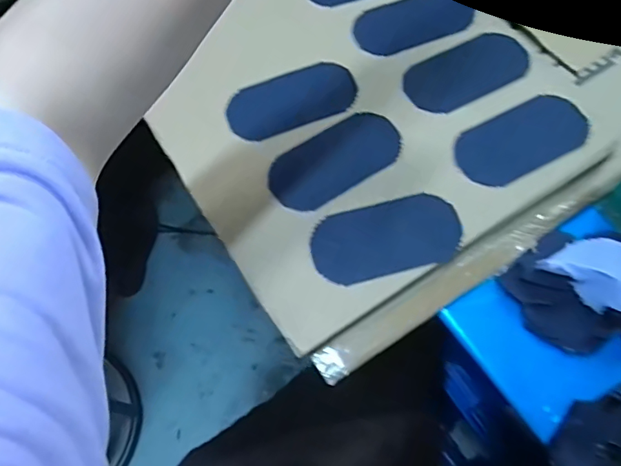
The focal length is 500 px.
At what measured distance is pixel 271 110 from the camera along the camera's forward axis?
0.490m

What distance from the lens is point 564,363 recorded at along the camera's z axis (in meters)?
0.430

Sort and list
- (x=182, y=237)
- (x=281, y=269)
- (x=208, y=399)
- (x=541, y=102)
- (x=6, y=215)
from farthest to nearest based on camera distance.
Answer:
(x=182, y=237) > (x=208, y=399) > (x=541, y=102) > (x=281, y=269) > (x=6, y=215)

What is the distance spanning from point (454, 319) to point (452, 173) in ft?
0.438

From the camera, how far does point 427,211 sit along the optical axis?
446 mm

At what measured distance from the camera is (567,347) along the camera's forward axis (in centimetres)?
43.0

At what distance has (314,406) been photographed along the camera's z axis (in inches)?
21.03

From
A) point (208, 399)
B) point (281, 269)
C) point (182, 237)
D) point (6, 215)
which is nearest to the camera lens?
point (6, 215)

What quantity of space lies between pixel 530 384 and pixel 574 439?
0.167 ft

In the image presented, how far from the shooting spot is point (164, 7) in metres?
0.245

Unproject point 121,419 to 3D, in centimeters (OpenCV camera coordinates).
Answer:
(-40.3, 39.8, 106.4)

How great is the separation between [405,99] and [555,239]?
0.194m

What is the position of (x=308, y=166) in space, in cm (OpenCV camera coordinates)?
(-0.2, -6.2, 46.5)

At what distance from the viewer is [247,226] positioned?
1.458ft

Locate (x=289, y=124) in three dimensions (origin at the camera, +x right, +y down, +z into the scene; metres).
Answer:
(-0.020, -0.106, 0.487)

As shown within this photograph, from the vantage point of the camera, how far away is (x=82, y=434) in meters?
0.213

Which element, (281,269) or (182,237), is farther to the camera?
(182,237)

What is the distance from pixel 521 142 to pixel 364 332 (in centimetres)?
23.1

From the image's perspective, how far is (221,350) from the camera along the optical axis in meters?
1.157

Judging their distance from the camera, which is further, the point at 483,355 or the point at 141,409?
the point at 141,409

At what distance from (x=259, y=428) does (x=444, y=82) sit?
42.2 centimetres

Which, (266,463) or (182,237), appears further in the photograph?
(182,237)

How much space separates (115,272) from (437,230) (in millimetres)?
774
